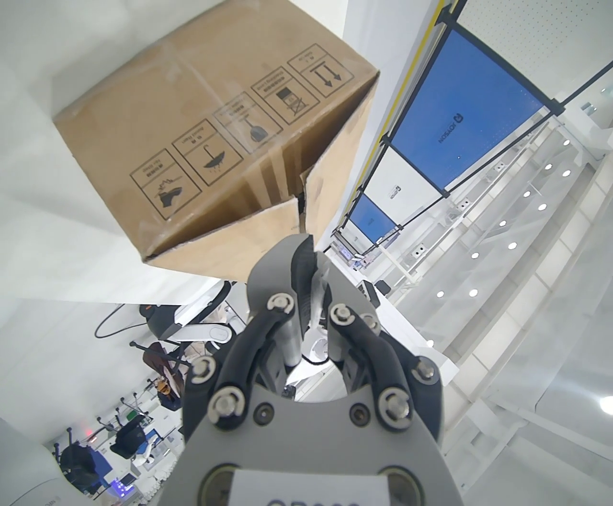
[request] Work out how far the point at [394, 429] is from the camera's viewpoint.
[reply] ~55 millimetres
[request] Work out how far the point at [261, 5] is from the camera's viewpoint.
[reply] ~199 millimetres
[request] Work out how far the point at [312, 53] is from the camera's viewpoint.
[reply] ~188 millimetres
[request] Work out how far the point at [515, 139] is from the camera's viewpoint.
[reply] ~1793 millimetres
[request] Work out how far the point at [279, 306] is from the camera's viewpoint.
[reply] ~88 millimetres
